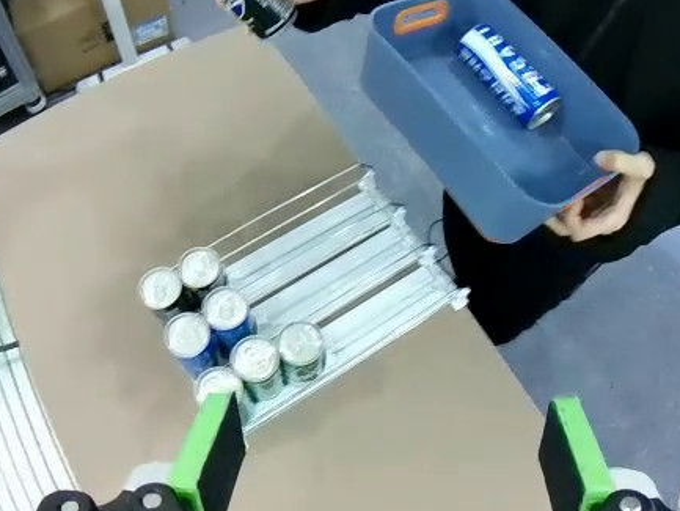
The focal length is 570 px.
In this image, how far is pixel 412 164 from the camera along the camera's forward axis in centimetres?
195.9

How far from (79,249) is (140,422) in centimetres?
28.2

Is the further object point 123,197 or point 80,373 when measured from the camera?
point 123,197

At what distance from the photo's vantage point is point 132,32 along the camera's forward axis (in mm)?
1945

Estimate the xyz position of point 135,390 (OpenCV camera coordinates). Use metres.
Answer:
(-0.279, 0.182, 0.719)

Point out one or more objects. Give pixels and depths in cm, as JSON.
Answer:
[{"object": "blue can", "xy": [509, 76], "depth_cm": 60.0}]

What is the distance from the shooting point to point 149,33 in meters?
2.00

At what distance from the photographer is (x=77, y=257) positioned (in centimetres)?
79.5

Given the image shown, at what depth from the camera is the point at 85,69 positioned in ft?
6.50

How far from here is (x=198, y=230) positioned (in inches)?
32.36

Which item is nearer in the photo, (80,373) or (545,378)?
(80,373)

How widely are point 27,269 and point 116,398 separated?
0.26m

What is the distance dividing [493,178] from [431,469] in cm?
39.7

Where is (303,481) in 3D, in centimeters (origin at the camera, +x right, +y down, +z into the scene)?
(-4.9, 28.8, 68.0)

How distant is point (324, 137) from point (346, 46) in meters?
1.43

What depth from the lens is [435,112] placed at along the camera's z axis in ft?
1.75

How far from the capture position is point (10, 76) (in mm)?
1750

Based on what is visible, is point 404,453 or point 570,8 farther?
point 404,453
